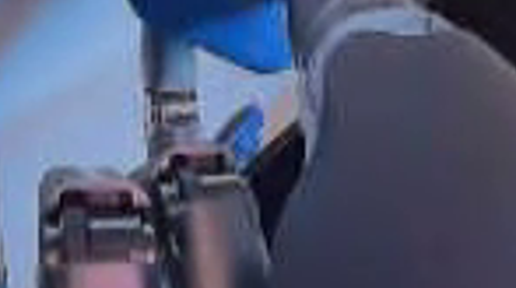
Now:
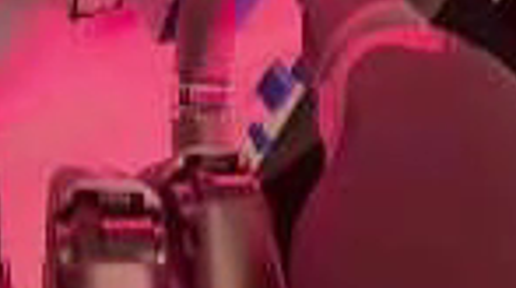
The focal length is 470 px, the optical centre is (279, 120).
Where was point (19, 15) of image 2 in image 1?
out of view
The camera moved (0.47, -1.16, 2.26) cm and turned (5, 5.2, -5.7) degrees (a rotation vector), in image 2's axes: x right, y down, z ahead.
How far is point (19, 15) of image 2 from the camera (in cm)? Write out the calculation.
Match in image 1: out of view, so can't triangulate
Depth ~ 13.0 cm
